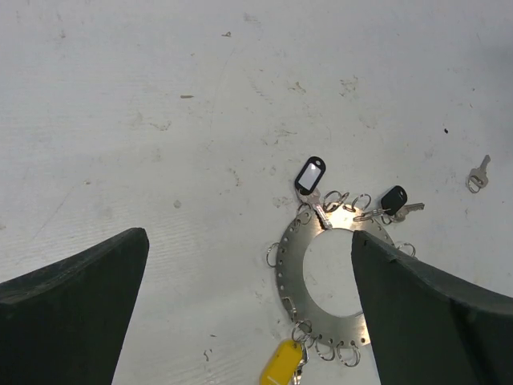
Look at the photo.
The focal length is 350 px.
The plain silver key at pixel (409, 208) closer than 600 millimetres to the fingertips?
yes
Is the fingertip distance to the yellow key at pixel (275, 369) shorter than 250 millimetres?
yes
